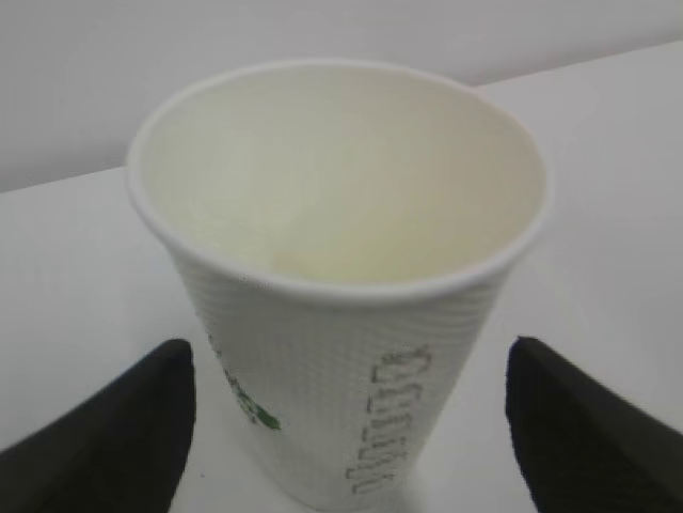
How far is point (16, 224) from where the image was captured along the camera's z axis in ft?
0.891

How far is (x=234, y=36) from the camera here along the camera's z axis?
1.031ft

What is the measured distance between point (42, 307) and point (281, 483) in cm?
13.6

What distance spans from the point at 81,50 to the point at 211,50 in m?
0.070

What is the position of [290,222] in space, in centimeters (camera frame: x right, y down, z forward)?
(-1.6, -0.5, 16.8)

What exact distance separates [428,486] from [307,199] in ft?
0.340

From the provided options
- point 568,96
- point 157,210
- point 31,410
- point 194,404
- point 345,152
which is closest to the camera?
point 157,210

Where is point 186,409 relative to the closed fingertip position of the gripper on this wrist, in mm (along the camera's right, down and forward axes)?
(-36, 5, -7)

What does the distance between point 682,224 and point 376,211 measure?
8.17 inches

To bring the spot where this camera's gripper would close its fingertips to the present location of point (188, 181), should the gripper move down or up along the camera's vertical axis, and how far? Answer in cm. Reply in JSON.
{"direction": "up", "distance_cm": 4.6}

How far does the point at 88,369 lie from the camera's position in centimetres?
20.7

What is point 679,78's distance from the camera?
42.4 cm

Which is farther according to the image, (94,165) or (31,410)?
(94,165)

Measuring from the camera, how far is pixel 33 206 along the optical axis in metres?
0.284

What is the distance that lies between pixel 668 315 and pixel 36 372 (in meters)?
0.265

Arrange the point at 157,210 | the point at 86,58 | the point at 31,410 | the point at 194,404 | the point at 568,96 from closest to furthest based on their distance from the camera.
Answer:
1. the point at 157,210
2. the point at 194,404
3. the point at 31,410
4. the point at 86,58
5. the point at 568,96

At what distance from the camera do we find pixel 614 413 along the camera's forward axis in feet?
0.278

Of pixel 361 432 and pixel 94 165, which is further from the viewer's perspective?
pixel 94 165

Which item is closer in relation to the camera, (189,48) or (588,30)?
(189,48)

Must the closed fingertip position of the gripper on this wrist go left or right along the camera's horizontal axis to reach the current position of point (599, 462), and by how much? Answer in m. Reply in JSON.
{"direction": "right", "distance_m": 0.037}

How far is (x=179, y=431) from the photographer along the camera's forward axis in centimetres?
11.0

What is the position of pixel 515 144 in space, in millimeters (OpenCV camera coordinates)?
(39, -21, 119)

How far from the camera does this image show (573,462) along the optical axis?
0.089 metres

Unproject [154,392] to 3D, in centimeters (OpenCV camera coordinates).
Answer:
(-3.5, 2.8, 9.8)

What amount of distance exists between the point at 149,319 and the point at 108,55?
0.156 metres

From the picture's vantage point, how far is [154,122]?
4.62 inches

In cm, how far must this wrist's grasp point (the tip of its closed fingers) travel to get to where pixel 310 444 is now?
2.3
